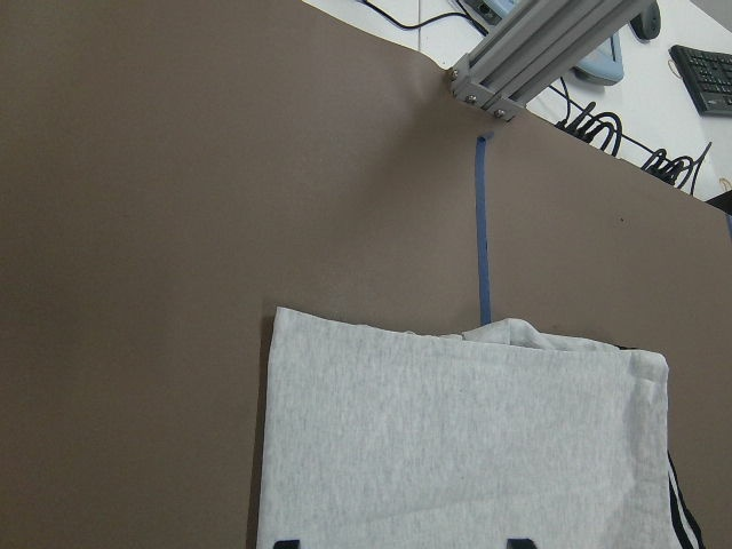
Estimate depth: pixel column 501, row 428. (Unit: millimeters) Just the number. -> 370
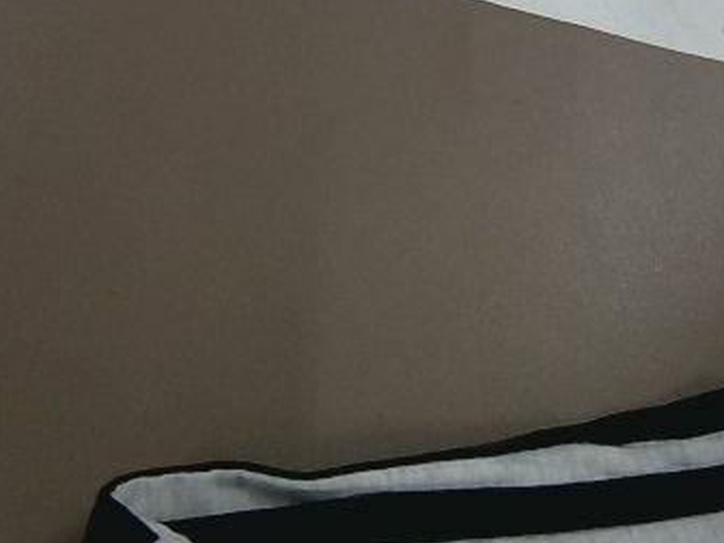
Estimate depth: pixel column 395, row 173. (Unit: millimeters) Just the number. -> 277
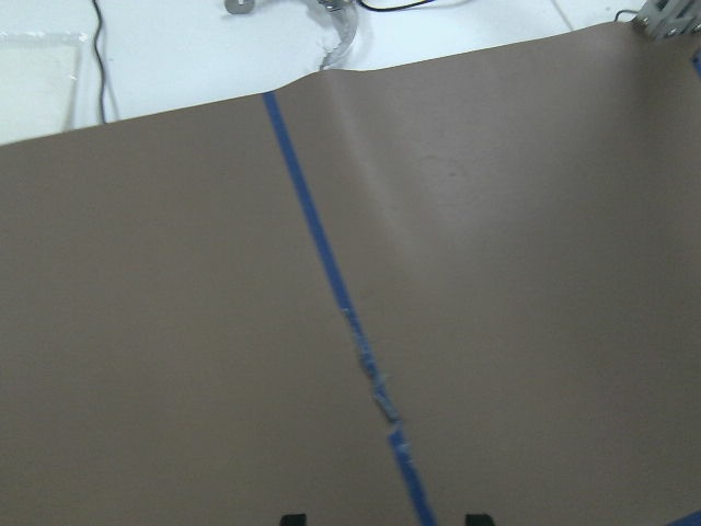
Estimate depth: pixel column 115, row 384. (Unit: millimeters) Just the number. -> 334
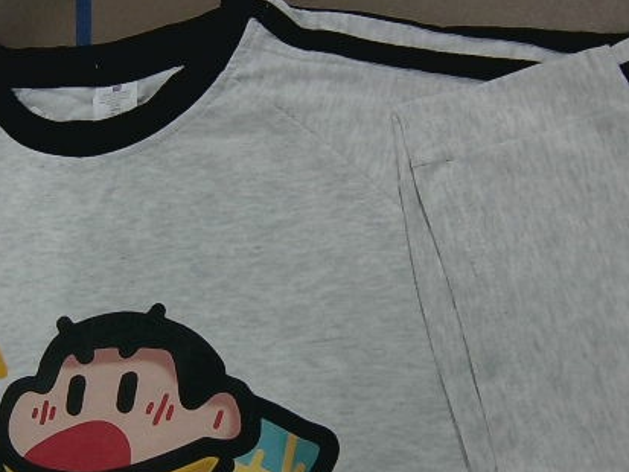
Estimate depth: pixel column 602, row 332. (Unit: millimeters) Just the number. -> 296
